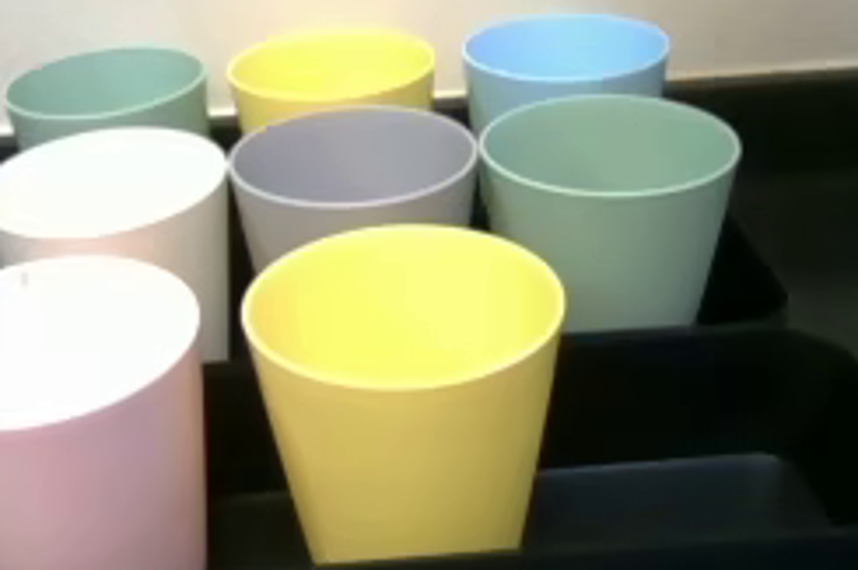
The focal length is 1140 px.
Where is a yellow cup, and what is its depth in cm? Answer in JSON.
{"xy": [404, 316], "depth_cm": 31.2}
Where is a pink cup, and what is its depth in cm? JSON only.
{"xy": [40, 361], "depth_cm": 30.0}
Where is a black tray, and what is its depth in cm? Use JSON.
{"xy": [740, 480], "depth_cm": 34.2}
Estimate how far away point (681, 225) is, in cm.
33.4
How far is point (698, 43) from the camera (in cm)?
47.4
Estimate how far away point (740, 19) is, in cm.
46.9
